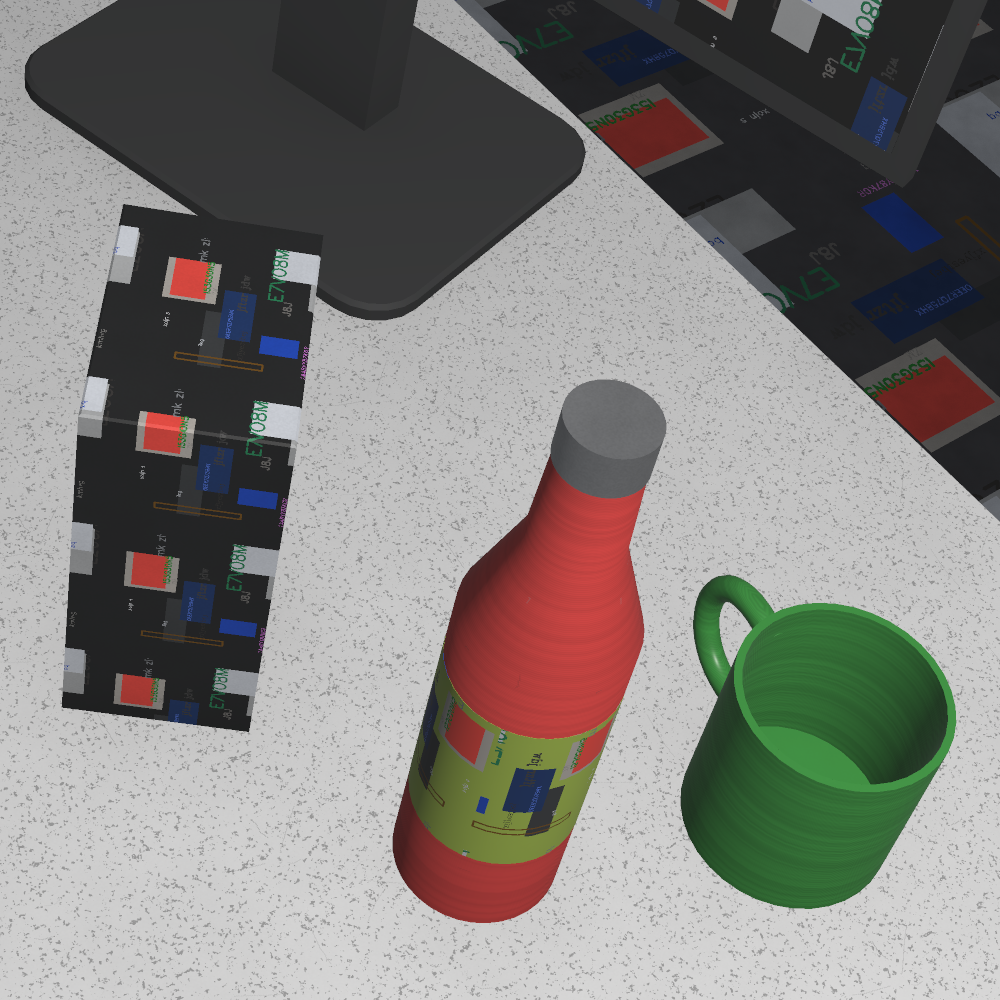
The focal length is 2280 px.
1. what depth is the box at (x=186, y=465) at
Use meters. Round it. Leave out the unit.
0.72
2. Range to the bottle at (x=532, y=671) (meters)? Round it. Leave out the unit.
0.68
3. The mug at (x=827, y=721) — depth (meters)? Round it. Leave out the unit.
0.86
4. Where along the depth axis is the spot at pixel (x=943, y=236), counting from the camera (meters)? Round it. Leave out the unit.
2.10
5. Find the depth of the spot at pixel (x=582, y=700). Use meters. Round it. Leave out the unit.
0.69
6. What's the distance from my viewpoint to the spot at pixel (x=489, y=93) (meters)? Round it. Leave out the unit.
1.07
